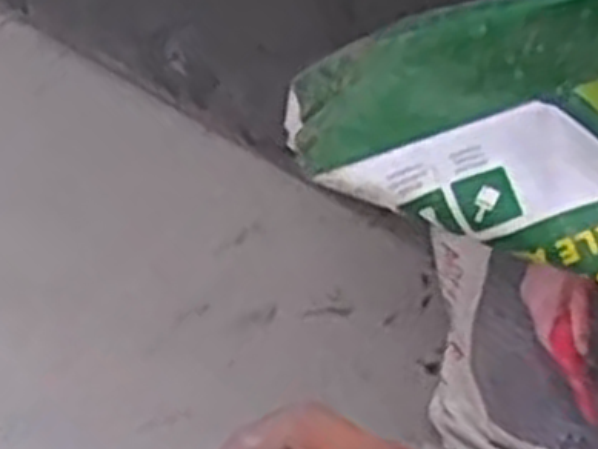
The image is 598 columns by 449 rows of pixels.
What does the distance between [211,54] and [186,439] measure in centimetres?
39.9

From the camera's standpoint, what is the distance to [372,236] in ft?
3.904

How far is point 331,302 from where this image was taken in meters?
1.145

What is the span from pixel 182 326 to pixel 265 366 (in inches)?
3.99

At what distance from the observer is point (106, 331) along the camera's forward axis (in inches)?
45.33

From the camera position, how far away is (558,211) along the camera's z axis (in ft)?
2.532

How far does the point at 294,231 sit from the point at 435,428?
28.4 centimetres

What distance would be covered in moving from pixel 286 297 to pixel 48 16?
0.500 metres

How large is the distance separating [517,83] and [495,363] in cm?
23.2

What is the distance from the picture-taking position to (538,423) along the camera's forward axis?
2.990 ft

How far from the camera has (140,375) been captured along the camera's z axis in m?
1.107

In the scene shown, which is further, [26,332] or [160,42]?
[160,42]

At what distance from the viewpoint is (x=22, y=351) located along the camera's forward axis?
3.726 ft

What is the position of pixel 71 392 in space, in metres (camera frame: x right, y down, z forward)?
(-0.204, 0.151, 1.099)

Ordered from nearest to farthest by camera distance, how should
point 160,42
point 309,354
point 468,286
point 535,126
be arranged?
point 535,126
point 468,286
point 309,354
point 160,42

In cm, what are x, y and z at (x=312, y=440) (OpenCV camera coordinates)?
(0.5, 8.0, 45.3)

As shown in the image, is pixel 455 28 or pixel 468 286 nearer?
pixel 455 28

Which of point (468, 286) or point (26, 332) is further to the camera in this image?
point (26, 332)

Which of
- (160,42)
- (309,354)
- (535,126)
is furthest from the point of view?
(160,42)

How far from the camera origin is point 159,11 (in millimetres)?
1251

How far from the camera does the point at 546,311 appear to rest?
2.838 ft

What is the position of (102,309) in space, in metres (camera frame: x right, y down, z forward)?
(-0.189, 0.082, 1.172)

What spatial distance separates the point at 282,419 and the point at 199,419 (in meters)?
0.623
